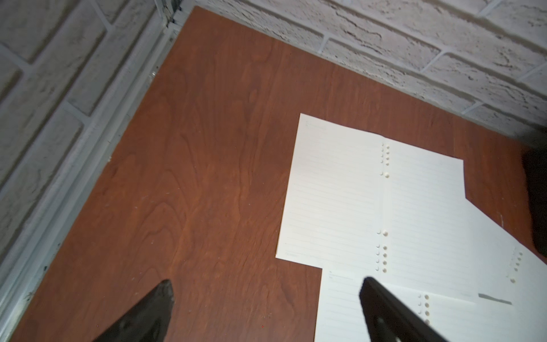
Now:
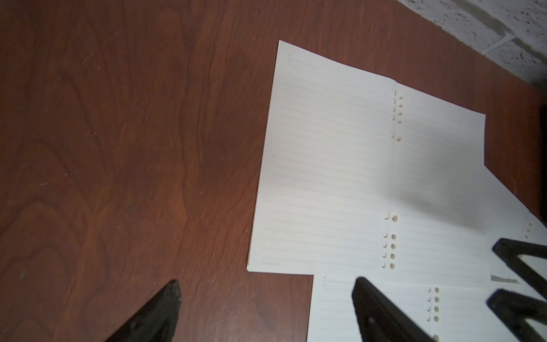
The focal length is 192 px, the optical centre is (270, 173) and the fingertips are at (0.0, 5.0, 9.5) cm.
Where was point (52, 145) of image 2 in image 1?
[174, 172]
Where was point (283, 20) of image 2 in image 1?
[303, 101]
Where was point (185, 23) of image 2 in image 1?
[245, 106]
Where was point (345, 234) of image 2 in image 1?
[345, 241]
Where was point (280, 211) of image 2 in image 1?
[299, 220]
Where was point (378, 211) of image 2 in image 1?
[372, 227]
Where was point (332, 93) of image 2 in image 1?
[335, 144]
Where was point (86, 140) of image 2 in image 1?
[190, 170]
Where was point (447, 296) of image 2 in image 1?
[436, 304]
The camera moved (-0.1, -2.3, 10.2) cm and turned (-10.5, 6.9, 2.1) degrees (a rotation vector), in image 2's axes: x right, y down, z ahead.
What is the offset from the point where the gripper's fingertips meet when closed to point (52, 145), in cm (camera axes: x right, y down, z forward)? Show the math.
Match in image 1: (174, 172)
Lens distortion: small
Without the rotation = (174, 172) rotated by (10.5, -6.9, -2.1) degrees = (140, 139)
Disparity in x = 140 - 52 = 88 px
Pixels from centre = 140 - 270 = -130 px
Depth = (focal length × move right - pixels from centre × move ahead) / disparity = (192 × (-0.1) - (-130) × 10.2) / 88 = (-19.2 - (-1326)) / 88 = 1306.8 / 88 = 14.8 cm
Right of the camera = (x - centre x) × depth / focal length = (52 - 270) × 14.8 / 192 = -16.8 cm
Down from the camera = (y - centre y) × depth / focal length = (145 - 173) × 14.8 / 192 = -2.2 cm
From the fingertips = (right, down, depth) - fingertips = (-16.8, -2.2, 14.8) - (0.0, 5.0, 9.5) = (-16.8, -7.2, 5.3) cm
Between the fingers? no
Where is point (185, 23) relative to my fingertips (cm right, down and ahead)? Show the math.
Match in image 1: (245, 106)
Lens distortion: small
Without the rotation = (245, 106) rotated by (10.5, -6.9, -2.1) degrees = (214, 62)
Disparity in y = 62 - 23 = 39 px
Pixels from centre = 62 - 173 = -111 px
Depth = (focal length × move down - pixels from centre × move ahead) / disparity = (192 × (-2.3) - (-111) × 10.2) / 39 = (-441.6 - (-1132.2)) / 39 = 690.6 / 39 = 17.7 cm
Right of the camera ≈ -7.8 cm
Down from the camera ≈ -13.1 cm
From the fingertips = (right, down, depth) - fingertips = (-7.8, -13.1, 17.7) - (0.0, 5.0, 9.5) = (-7.8, -18.1, 8.2) cm
Between the fingers? no
